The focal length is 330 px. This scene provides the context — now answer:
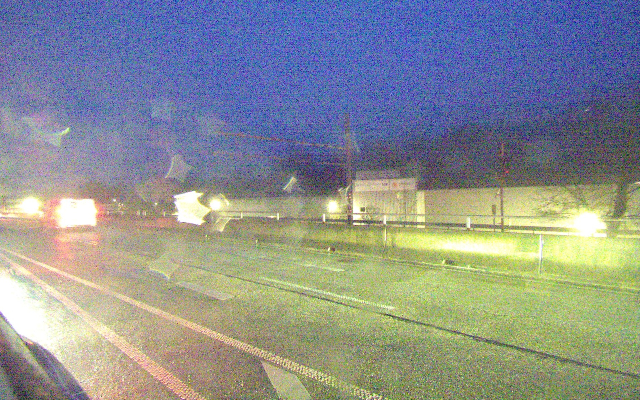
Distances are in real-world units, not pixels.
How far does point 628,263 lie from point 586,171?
2311cm

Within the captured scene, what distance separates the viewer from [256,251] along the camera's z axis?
1038 centimetres

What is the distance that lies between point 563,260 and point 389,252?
3.67m

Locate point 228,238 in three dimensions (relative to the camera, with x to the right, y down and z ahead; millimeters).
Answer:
(-3520, 1571, 13575)

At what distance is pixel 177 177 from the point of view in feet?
228

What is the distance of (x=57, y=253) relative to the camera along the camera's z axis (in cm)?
1088

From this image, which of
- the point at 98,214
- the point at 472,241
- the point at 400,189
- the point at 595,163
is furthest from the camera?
the point at 400,189

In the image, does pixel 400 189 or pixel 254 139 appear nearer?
pixel 254 139

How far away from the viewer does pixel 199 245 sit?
12.5 m

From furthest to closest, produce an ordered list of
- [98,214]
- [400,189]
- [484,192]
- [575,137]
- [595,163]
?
[400,189], [484,192], [575,137], [595,163], [98,214]

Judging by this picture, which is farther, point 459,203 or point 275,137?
point 459,203

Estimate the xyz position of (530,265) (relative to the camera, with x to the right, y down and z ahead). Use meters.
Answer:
(4.30, 1.29, 6.65)

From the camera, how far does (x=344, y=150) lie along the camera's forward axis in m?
30.3

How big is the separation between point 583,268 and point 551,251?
21.5 inches

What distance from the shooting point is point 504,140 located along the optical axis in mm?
13828

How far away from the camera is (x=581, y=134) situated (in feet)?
73.1

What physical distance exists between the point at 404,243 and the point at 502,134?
8429mm

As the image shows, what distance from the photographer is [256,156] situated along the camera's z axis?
2211cm

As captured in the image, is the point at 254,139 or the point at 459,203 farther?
the point at 459,203

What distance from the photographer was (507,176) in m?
13.7

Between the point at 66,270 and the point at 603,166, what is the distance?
95.0ft

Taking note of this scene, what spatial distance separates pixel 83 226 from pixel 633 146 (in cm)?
3527

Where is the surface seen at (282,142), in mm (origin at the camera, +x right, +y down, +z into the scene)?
(-2367, -3957, 23866)
